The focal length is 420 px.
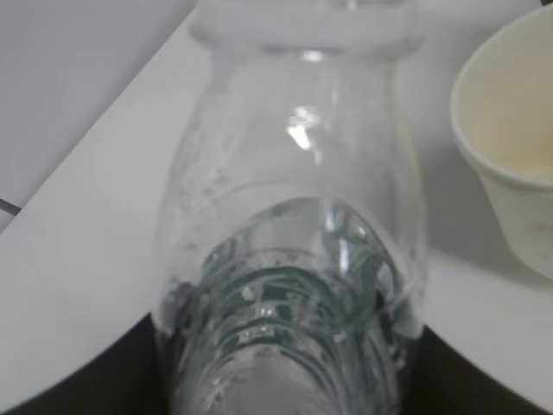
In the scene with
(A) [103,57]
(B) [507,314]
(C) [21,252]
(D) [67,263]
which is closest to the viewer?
(B) [507,314]

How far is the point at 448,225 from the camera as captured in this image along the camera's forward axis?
0.735 feet

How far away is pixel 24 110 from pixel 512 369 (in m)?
0.385

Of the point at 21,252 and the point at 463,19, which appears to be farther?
the point at 21,252

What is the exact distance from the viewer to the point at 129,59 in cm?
41.3

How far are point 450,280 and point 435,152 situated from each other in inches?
2.96

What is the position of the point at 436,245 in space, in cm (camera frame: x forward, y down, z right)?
(22.2, 2.7, 8.3)

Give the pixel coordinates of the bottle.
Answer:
[294,260]

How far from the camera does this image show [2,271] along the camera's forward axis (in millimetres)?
356

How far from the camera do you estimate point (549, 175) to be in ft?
0.706

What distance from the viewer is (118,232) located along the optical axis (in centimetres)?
32.1

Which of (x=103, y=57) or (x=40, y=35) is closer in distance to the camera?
(x=40, y=35)

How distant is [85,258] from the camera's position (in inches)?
12.72

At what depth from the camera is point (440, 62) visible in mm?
274

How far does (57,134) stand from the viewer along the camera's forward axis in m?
0.387

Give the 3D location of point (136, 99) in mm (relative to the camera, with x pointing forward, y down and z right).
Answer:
(391, -85, -129)

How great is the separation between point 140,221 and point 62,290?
0.250 feet

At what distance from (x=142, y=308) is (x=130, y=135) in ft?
0.520
